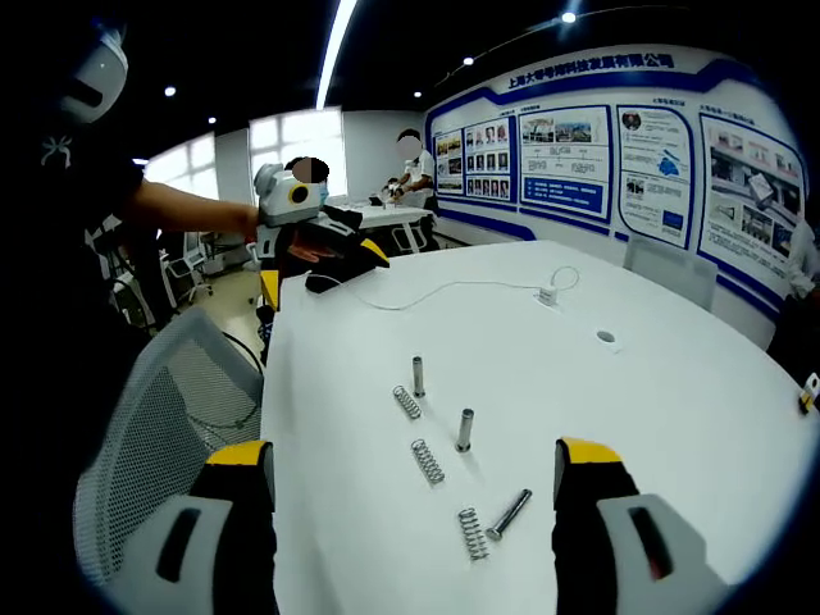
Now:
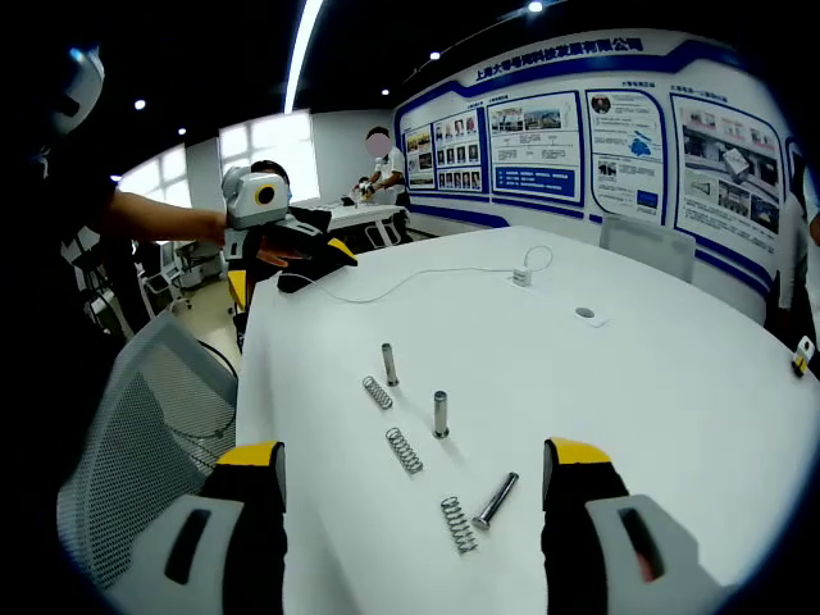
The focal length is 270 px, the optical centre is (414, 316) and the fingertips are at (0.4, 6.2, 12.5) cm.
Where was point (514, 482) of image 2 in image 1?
[527, 499]
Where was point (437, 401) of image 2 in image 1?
[464, 418]
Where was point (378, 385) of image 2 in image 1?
[408, 395]
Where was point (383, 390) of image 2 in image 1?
[413, 400]
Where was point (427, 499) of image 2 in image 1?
[445, 508]
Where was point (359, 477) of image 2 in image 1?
[383, 483]
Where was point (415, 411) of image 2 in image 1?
[441, 424]
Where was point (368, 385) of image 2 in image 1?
[398, 394]
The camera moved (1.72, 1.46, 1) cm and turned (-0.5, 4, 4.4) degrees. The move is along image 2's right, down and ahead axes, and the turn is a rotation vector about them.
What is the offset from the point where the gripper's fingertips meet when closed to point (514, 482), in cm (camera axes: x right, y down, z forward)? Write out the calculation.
In image 1: (527, 499)
Lens distortion: too large to triangulate
Depth by eye ≈ 19.2 cm
Right of the camera ≈ 8.7 cm
Down from the camera ≈ 14.6 cm
Offset = (right, down, depth) − fingertips = (8.7, 14.6, 19.2) − (0.4, 6.2, 12.5) = (8.3, 8.4, 6.7) cm
Between the fingers? no
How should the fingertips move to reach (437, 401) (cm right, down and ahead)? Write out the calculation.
In image 1: (464, 418)
Lens distortion: too large to triangulate
Depth by eye ≈ 23.2 cm
Right of the camera ≈ 2.0 cm
Down from the camera ≈ 7.6 cm
Offset = (right, down, depth) − fingertips = (2.0, 7.6, 23.2) − (0.4, 6.2, 12.5) = (1.6, 1.4, 10.7) cm
Between the fingers? no
